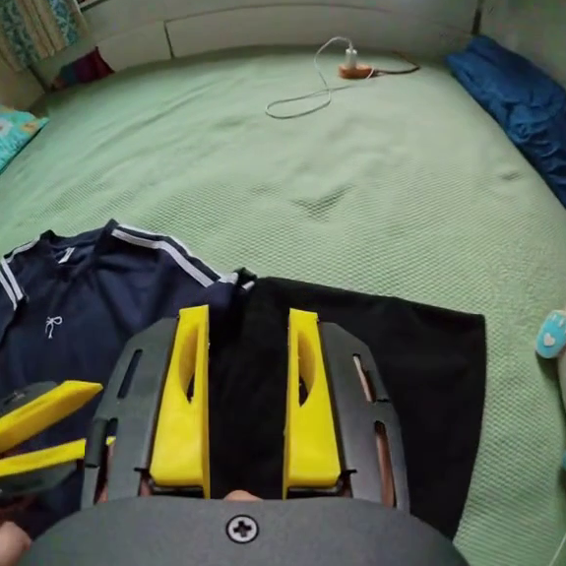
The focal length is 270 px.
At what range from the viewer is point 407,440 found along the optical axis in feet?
0.679

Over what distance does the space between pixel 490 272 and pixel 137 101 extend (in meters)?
1.057

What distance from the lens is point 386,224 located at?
1.290 ft

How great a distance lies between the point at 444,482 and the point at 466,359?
0.126 meters

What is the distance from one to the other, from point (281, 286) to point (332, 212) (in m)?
0.178

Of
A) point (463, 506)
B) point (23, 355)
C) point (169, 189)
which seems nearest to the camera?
point (463, 506)

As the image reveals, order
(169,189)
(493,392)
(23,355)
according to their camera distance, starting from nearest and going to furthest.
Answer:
(493,392), (23,355), (169,189)

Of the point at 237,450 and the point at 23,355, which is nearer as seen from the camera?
the point at 237,450

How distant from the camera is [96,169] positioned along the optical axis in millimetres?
537

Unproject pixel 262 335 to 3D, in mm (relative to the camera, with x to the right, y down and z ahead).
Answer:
(-20, 50, 262)

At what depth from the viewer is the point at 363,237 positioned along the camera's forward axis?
0.380m

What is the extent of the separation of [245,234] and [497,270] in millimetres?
379

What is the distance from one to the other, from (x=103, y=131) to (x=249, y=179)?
1.907ft

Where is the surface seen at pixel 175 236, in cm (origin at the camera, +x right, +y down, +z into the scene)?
(-16.4, -7.5, 40.3)

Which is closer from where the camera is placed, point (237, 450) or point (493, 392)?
point (237, 450)

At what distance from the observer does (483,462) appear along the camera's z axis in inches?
8.82

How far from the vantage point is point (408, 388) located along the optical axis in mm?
238

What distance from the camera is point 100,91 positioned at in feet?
2.916

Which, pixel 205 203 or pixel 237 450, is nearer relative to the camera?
pixel 237 450

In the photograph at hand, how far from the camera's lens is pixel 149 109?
693 mm

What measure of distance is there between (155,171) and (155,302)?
32.0cm

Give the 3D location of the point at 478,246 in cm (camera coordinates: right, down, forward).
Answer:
(30.3, -6.4, 37.0)

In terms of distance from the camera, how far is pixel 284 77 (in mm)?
722
